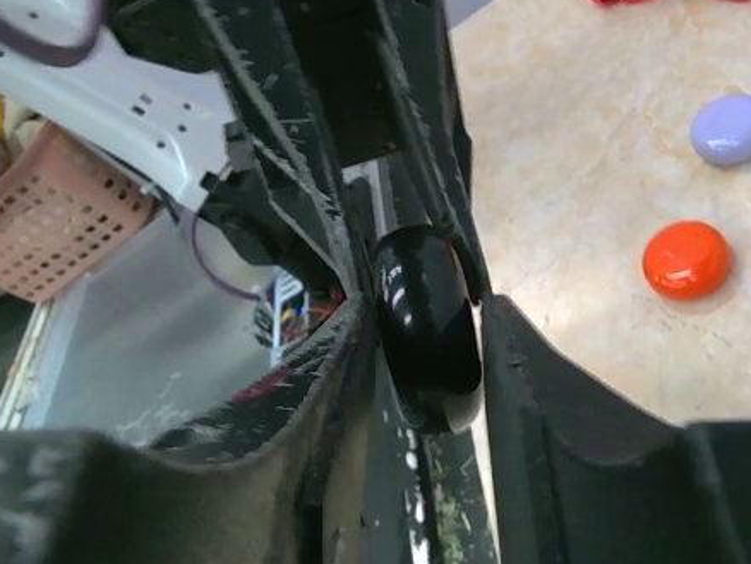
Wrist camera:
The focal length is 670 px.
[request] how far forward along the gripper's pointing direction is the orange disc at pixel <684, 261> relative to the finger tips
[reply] 0.141m
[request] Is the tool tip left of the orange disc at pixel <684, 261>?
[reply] yep
